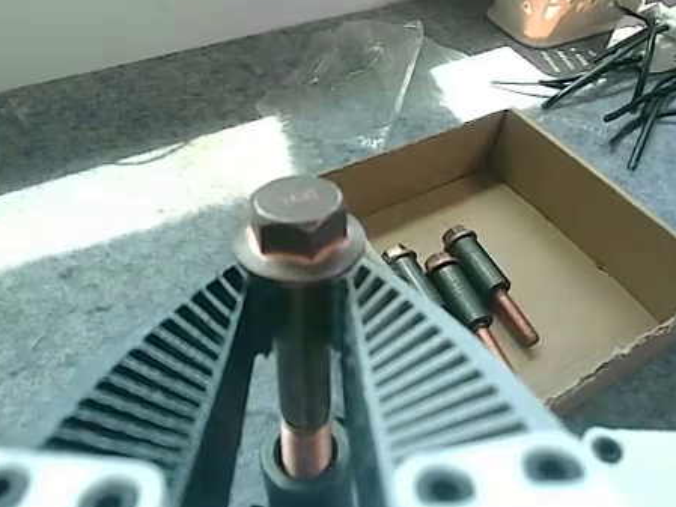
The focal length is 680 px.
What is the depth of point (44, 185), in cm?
40.2
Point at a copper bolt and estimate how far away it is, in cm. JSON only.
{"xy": [304, 449], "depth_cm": 12.2}
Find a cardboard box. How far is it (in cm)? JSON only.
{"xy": [609, 285], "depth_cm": 38.2}
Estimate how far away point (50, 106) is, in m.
0.460
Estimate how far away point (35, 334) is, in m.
0.326
